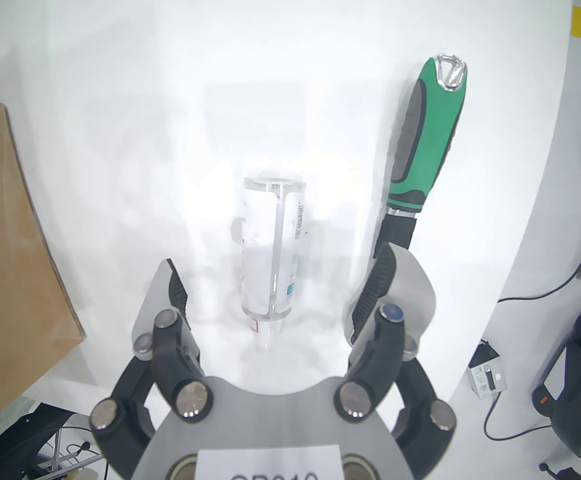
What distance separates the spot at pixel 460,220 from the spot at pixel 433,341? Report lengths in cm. 11.0
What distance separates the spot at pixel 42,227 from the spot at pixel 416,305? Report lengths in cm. 29.3
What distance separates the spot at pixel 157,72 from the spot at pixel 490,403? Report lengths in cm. 171.7
